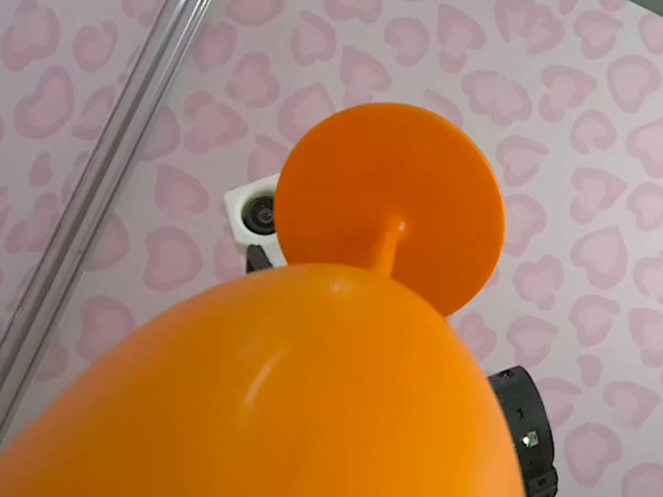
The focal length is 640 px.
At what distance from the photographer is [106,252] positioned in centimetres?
87.6

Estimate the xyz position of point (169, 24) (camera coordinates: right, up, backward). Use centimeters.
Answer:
(-17.5, 24.7, -84.0)

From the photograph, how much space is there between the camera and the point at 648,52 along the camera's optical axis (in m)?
0.75

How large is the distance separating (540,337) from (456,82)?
1.046ft

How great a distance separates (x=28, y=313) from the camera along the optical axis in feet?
2.83

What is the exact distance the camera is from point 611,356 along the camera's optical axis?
2.460 feet

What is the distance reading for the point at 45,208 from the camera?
82.3 cm

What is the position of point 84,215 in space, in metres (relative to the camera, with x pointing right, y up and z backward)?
(-0.262, 0.038, -0.856)

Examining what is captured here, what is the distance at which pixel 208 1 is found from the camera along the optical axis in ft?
2.79

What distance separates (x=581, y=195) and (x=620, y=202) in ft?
0.17

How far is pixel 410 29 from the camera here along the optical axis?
81.4 cm

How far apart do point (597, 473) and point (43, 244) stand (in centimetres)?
69.0

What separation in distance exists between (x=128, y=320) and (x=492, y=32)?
548 mm

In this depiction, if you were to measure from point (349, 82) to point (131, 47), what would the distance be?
24.0cm

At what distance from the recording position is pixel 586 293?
0.76 meters

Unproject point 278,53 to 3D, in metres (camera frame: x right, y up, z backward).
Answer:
(-0.055, 0.226, -0.843)

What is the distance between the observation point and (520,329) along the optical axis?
0.78m
